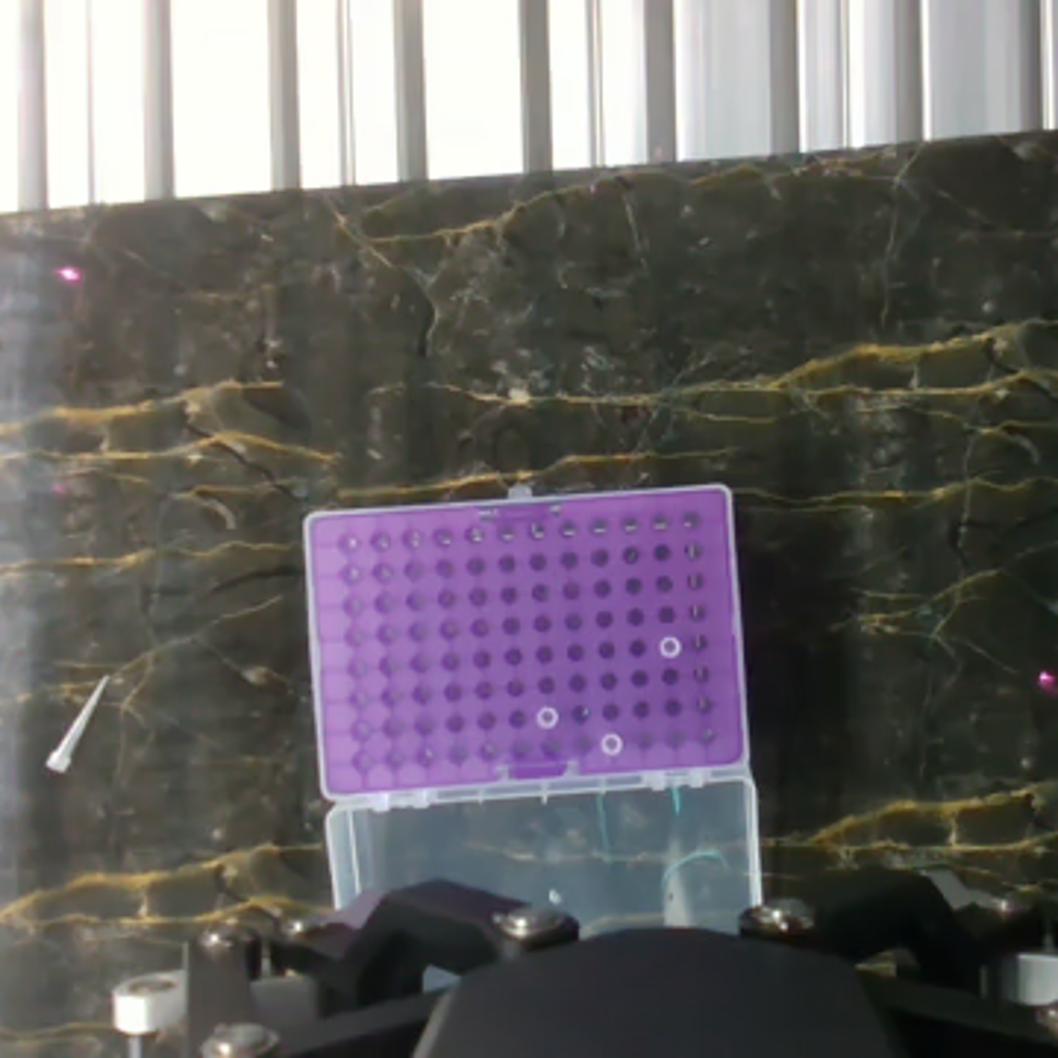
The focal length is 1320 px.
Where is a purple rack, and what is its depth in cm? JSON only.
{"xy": [527, 618], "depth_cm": 38.0}
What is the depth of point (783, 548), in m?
0.425
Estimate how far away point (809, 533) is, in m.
0.426
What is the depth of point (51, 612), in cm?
42.1
